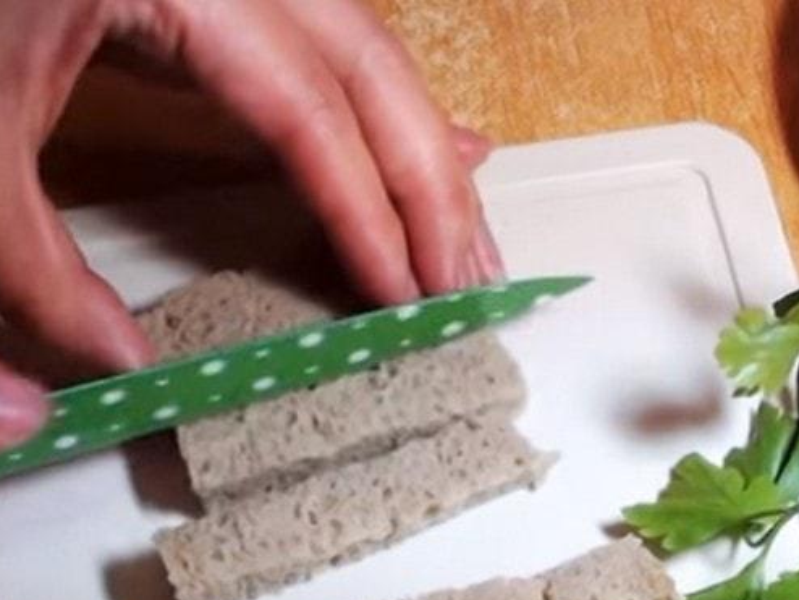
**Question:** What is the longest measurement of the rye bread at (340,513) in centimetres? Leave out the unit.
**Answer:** 9.4

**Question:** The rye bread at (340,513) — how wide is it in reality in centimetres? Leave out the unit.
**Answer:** 2.2

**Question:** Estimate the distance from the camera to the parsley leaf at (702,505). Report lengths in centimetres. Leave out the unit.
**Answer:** 64.1

